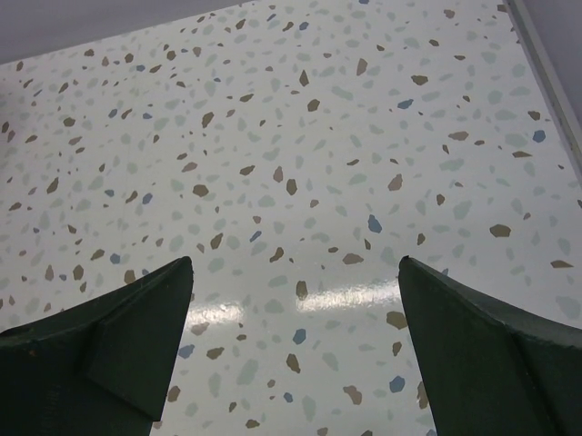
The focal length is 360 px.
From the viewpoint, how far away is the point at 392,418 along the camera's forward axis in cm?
31.5

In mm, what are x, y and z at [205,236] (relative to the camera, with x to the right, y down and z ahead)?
(-106, 15, 410)

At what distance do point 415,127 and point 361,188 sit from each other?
0.316 feet

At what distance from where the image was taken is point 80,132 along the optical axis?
501 mm

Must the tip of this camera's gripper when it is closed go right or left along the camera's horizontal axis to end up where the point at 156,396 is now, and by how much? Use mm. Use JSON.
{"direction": "left", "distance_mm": 43}

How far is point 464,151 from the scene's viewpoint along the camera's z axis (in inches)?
15.22

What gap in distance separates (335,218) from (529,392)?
32.5cm

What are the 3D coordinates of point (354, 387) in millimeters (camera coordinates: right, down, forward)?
(52, 152, 330)

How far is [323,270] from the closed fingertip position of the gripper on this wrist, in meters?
0.226

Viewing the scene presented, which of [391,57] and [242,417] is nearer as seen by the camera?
[242,417]

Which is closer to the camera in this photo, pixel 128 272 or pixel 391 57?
pixel 128 272

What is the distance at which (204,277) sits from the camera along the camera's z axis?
39.3cm

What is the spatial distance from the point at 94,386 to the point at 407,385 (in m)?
0.305

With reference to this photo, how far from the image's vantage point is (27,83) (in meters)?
0.559

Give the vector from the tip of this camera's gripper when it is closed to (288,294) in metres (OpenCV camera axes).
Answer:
(-0.008, 0.056, 0.221)

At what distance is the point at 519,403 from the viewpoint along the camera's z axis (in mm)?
69

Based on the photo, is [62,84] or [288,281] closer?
[288,281]

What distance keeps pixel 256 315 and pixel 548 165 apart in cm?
33.8

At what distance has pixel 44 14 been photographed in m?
0.546

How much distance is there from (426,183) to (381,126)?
3.46 inches

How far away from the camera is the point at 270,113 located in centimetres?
45.0

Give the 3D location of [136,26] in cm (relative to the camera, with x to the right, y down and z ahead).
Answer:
(-25.4, -31.0, 55.6)

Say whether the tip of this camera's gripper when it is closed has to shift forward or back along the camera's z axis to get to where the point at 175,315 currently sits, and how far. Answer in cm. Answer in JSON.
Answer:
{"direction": "back", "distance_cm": 2.2}

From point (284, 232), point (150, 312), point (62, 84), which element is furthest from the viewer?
point (62, 84)

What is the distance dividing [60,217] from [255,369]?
1.063 ft

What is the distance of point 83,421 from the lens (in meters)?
0.075

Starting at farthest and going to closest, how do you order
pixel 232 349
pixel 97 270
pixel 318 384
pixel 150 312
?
pixel 97 270, pixel 232 349, pixel 318 384, pixel 150 312
